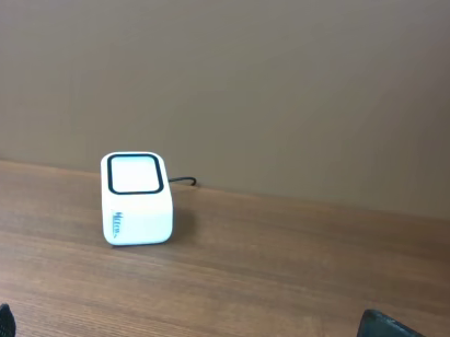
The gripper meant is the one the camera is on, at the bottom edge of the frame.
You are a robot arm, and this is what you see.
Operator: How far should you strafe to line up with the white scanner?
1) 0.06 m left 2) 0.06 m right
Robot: 1
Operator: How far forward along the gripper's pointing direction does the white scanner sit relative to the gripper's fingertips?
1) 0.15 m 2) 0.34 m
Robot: 2
